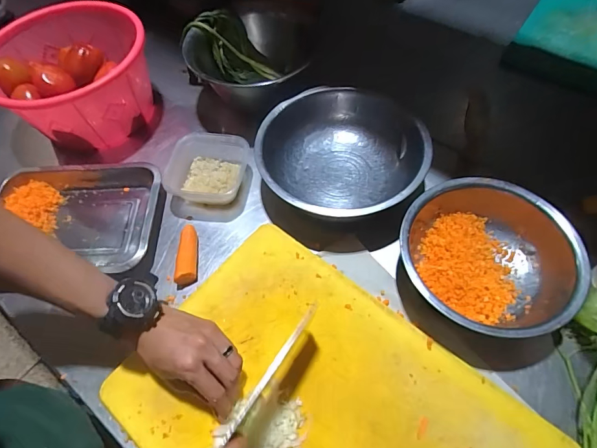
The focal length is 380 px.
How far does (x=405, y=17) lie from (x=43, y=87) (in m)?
0.69

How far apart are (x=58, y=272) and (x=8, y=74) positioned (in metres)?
0.42

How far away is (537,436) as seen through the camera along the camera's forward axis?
1.275ft

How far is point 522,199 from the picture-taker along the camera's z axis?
1.579 feet

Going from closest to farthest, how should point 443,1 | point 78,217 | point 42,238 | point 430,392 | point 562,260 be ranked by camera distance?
point 42,238, point 430,392, point 562,260, point 78,217, point 443,1

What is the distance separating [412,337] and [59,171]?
1.875ft

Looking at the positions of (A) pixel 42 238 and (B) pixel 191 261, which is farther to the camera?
(B) pixel 191 261

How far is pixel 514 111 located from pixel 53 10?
0.83m

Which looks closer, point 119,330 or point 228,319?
point 119,330

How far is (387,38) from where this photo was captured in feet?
2.42

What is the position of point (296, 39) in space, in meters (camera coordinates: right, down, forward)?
(-0.003, -0.343, 0.698)

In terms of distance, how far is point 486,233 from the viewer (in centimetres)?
51.4

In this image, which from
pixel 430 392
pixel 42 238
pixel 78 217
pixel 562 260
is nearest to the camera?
pixel 42 238

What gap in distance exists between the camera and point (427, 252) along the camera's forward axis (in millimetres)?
503

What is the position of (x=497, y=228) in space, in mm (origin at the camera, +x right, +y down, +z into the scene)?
(270, 6, 510)

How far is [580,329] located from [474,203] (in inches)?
7.55

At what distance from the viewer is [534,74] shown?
26.76 inches

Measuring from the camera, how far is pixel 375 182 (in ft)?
1.90

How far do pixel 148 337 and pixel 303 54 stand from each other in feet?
1.85

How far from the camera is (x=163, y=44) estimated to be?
2.584 feet

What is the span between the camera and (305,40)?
2.286 ft

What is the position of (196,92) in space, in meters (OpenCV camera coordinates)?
(-0.190, -0.246, 0.699)

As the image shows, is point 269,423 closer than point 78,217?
Yes
